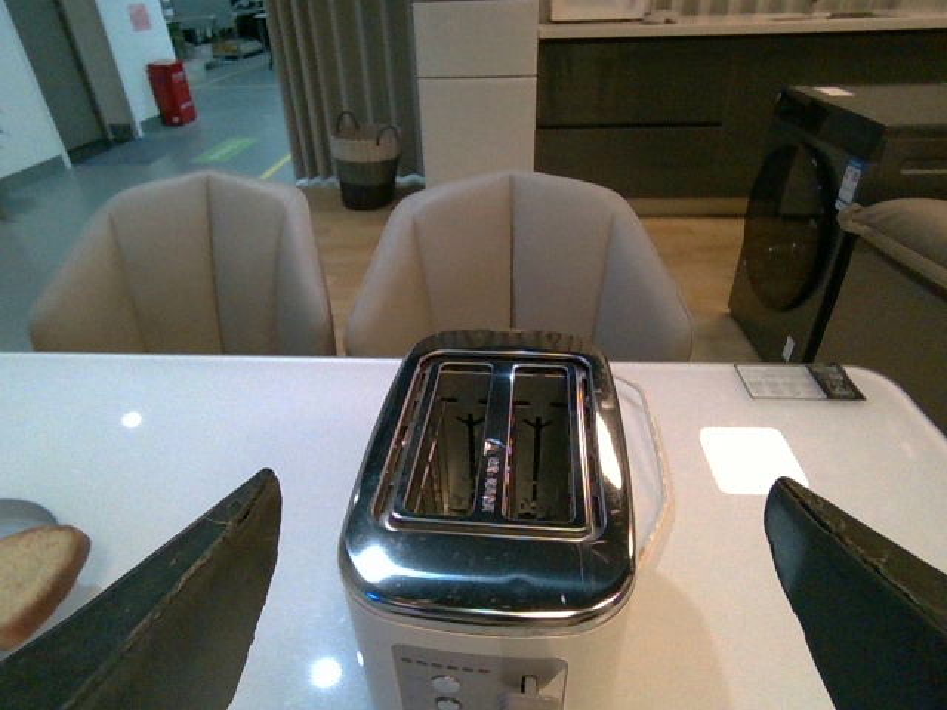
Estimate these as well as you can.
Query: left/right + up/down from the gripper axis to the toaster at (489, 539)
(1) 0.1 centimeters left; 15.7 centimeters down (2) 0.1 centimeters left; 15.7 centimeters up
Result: (1)
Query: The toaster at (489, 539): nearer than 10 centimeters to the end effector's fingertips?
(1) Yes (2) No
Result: (2)
